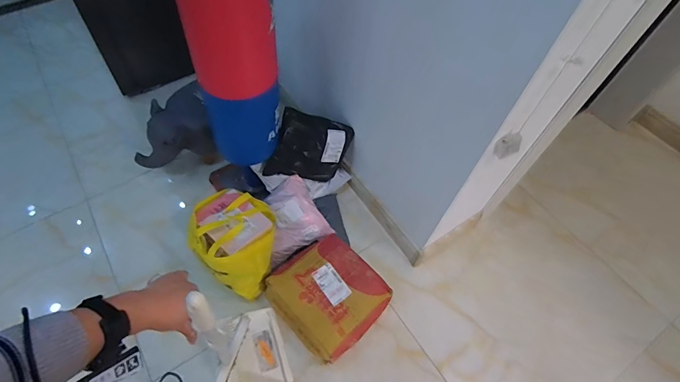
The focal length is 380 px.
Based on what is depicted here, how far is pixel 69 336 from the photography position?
393 millimetres

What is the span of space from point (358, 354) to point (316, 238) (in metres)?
0.42

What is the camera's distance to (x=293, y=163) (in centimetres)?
143.1

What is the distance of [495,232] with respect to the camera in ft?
5.14

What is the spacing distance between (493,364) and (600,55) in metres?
0.99

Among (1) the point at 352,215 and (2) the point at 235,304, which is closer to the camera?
(2) the point at 235,304

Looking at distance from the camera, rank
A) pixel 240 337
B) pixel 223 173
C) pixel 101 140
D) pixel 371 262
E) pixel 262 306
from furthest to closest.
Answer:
pixel 101 140, pixel 223 173, pixel 371 262, pixel 262 306, pixel 240 337

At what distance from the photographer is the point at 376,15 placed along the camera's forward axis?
1.40m

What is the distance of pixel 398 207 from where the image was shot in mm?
1448

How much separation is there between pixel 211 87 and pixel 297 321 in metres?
0.76

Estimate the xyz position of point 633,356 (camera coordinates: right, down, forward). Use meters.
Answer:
(0.958, 0.540, 1.380)

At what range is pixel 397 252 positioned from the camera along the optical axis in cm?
149.8

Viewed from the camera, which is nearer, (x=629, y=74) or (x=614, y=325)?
(x=614, y=325)

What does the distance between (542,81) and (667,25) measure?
119.3cm

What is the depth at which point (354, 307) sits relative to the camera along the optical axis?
1260 millimetres

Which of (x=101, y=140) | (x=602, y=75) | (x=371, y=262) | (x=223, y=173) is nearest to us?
(x=602, y=75)

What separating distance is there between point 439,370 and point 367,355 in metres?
0.26

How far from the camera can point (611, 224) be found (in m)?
1.69

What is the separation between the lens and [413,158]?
146.4cm

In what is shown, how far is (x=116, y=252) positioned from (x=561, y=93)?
1.66 meters

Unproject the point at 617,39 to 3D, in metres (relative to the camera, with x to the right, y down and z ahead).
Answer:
(0.601, -0.334, 0.874)

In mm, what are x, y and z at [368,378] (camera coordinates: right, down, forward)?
(86, 601, 1281)

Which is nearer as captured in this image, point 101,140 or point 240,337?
point 240,337
